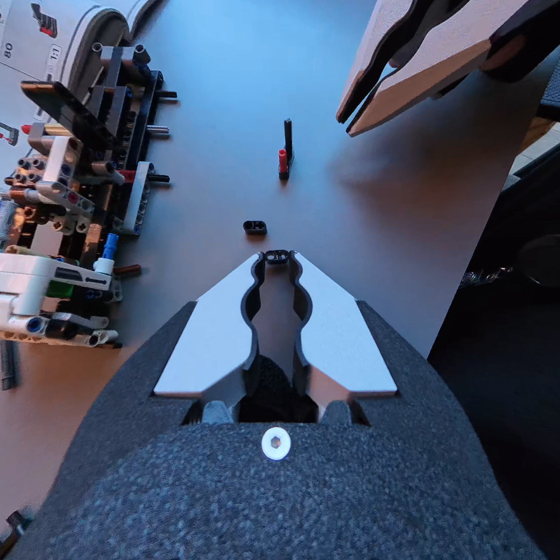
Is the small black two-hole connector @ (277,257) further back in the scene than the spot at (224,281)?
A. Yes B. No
A.
